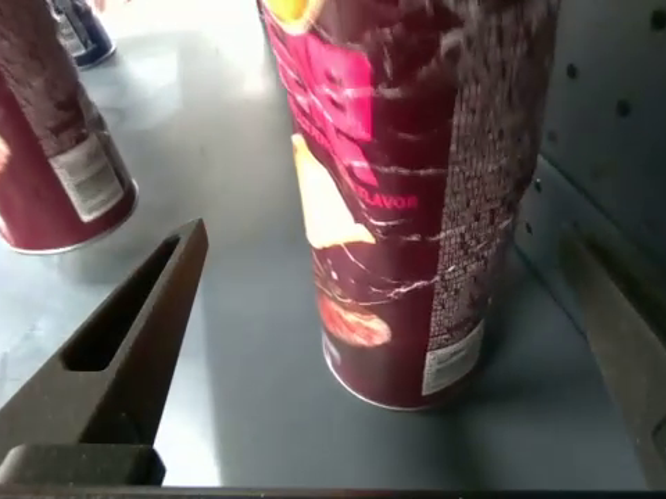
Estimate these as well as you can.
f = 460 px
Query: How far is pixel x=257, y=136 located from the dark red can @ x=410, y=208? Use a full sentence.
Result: The dark red can @ x=410, y=208 lies at a distance from pixel x=257, y=136 of about 24.0 cm.
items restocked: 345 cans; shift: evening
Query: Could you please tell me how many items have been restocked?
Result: 345 cans
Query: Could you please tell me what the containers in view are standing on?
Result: They are standing on a smooth grey surface that looks like a shelf.
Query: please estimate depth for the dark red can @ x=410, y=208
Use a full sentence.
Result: The camera sees the dark red can @ x=410, y=208 at a depth of 9.8 cm.
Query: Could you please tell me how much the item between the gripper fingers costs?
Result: I'm sorry, but I can't tell its price from the photo.
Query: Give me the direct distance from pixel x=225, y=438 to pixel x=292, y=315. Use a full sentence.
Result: The actual distance between pixel x=225, y=438 and pixel x=292, y=315 is close to 6.0 cm.
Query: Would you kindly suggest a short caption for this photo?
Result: Gripper reaching toward a shelved can
